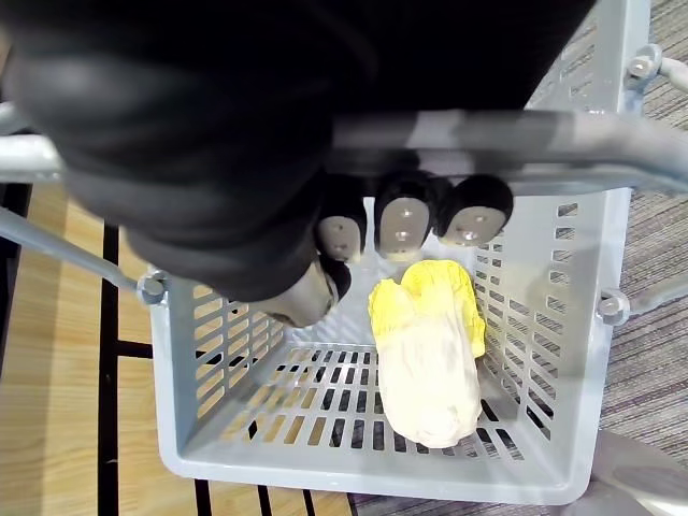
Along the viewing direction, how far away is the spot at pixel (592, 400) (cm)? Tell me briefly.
The depth of the spot at pixel (592, 400) is 17.6 cm.
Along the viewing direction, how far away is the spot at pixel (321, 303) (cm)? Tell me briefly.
The depth of the spot at pixel (321, 303) is 10.3 cm.
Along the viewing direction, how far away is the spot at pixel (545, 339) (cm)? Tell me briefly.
The depth of the spot at pixel (545, 339) is 20.9 cm.
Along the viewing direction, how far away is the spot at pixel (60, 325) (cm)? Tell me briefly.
The depth of the spot at pixel (60, 325) is 22.7 cm.
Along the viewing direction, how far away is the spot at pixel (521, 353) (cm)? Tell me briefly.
The depth of the spot at pixel (521, 353) is 24.2 cm.
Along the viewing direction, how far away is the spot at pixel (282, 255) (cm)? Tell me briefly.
The depth of the spot at pixel (282, 255) is 6.5 cm.
